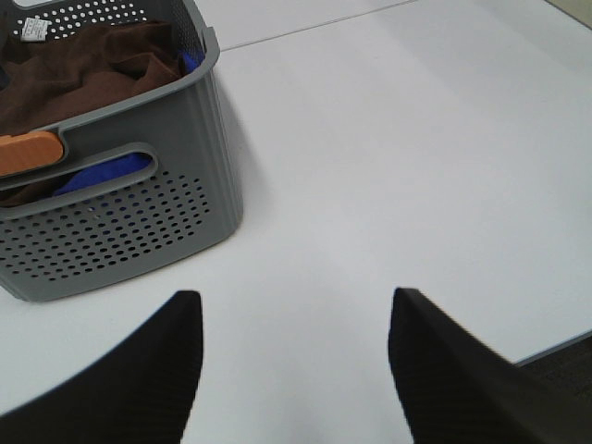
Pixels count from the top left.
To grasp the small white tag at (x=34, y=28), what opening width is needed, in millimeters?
30 millimeters
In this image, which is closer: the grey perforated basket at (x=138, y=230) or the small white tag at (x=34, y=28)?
the grey perforated basket
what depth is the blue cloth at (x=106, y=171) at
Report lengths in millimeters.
341 millimeters
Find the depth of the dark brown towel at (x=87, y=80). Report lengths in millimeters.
488 millimeters
